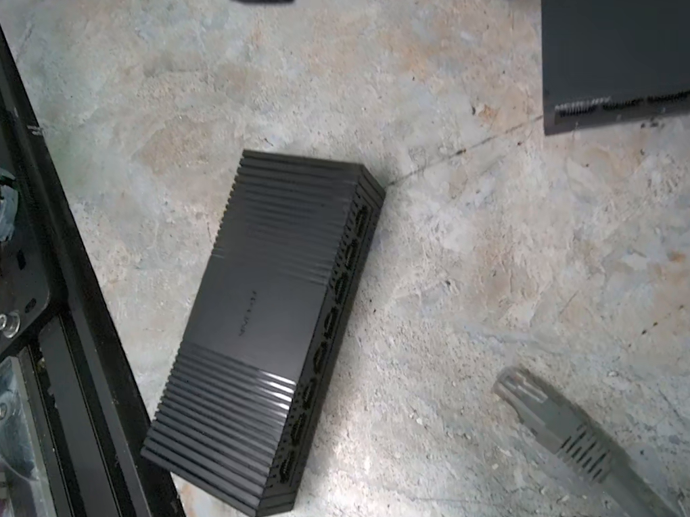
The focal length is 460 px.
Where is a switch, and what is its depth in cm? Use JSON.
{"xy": [280, 336], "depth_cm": 18.9}
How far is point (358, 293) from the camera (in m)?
0.21
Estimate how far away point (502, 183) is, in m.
0.19
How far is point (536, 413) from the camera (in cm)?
15.8
